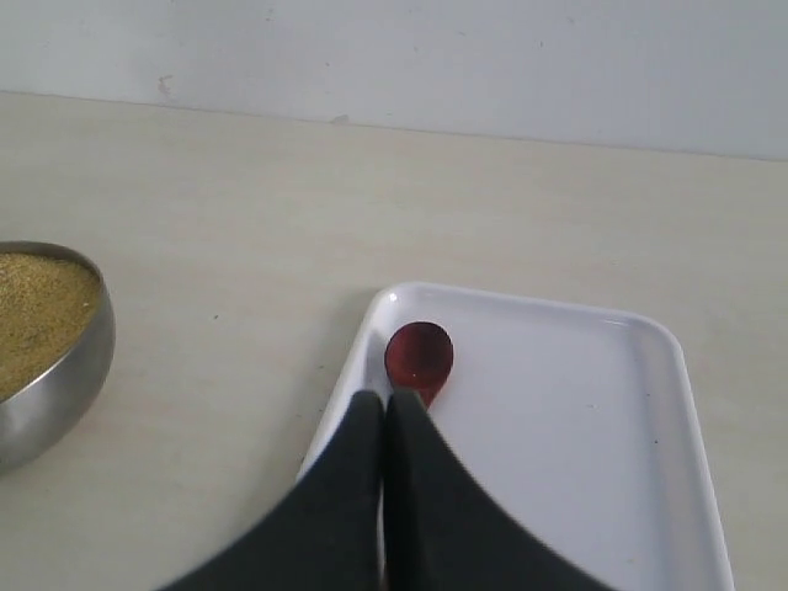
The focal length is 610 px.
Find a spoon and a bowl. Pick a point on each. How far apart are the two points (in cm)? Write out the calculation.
Spoon: at (419, 356), depth ≈ 37.0 cm
Bowl: at (62, 382), depth ≈ 28.2 cm
Difference in the image plane ≈ 16.9 cm
Depth difference = 37.0 - 28.2 = 8.8 cm
Straight-line distance = √(difference in the image plane² + depth difference²) = √(16.9² + 8.8²) = 19.1 cm
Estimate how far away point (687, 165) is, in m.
0.600
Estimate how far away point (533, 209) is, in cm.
53.2
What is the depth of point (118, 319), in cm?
41.9
